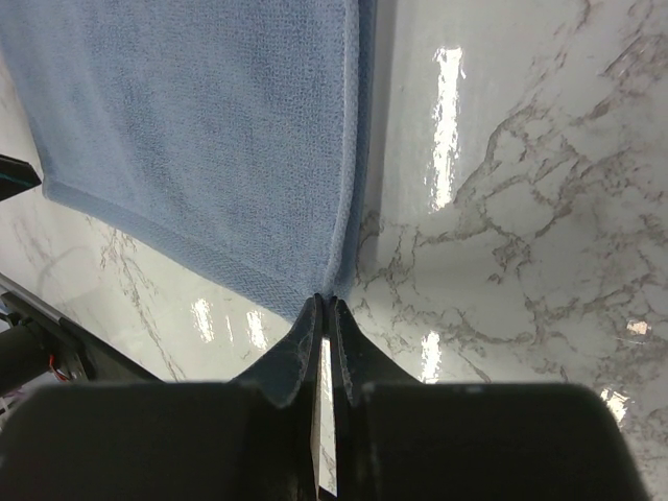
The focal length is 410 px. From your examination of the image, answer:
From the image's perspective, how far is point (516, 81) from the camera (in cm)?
10.0

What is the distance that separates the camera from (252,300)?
197 millimetres

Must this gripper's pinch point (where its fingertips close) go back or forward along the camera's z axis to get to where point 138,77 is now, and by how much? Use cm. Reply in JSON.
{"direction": "forward", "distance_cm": 3.2}

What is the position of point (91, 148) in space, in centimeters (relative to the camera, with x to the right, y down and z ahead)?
(-13.8, -5.9, 23.2)

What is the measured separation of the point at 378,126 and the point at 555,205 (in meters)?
0.055

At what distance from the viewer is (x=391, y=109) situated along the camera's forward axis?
122 millimetres

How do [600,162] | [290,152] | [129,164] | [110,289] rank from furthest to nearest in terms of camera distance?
1. [110,289]
2. [129,164]
3. [290,152]
4. [600,162]

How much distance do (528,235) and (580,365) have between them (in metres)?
0.043

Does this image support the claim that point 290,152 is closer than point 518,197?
No

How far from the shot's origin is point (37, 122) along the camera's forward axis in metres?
0.260

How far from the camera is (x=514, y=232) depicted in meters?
0.115

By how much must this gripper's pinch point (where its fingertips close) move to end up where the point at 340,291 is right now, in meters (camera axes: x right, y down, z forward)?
(0.005, -0.005, 0.012)

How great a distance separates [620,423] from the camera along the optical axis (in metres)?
0.119

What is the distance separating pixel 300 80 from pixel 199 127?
0.059 metres

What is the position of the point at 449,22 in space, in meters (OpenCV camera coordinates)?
(0.030, -0.059, 0.103)

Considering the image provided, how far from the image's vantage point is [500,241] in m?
0.118

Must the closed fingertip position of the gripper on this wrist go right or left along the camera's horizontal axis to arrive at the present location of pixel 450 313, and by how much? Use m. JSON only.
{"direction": "right", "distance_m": 0.042}

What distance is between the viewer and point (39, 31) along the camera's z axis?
216 mm

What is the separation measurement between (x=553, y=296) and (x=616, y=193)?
0.033 metres

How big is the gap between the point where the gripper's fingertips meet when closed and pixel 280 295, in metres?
0.040

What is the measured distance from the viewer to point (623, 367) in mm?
112

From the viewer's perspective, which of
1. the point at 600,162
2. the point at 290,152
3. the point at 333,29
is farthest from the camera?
the point at 290,152

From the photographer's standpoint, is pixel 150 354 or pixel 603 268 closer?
pixel 603 268

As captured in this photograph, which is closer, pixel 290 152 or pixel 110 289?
pixel 290 152

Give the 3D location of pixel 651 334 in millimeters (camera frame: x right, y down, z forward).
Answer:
(83, 22, 105)

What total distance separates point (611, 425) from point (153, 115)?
19.9 cm

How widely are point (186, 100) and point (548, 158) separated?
138 mm
